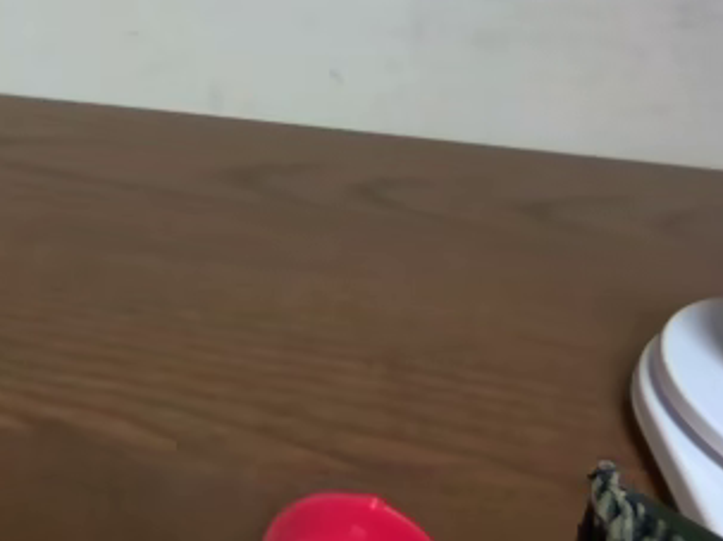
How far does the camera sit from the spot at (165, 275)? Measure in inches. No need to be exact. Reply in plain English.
The distance from the camera to the spot at (165, 275) is 16 in.

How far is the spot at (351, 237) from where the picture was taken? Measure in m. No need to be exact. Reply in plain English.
The distance from the camera to the spot at (351, 237) is 0.47 m.

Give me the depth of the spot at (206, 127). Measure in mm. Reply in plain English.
Along the camera's viewing axis, the spot at (206, 127) is 567 mm out.

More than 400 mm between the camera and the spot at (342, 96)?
Yes

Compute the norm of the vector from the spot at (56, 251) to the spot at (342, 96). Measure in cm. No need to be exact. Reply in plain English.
Straight-line distance, the spot at (56, 251) to the spot at (342, 96): 26 cm.

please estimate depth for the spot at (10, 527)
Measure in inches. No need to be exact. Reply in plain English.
Measured from the camera, the spot at (10, 527) is 10 in away.

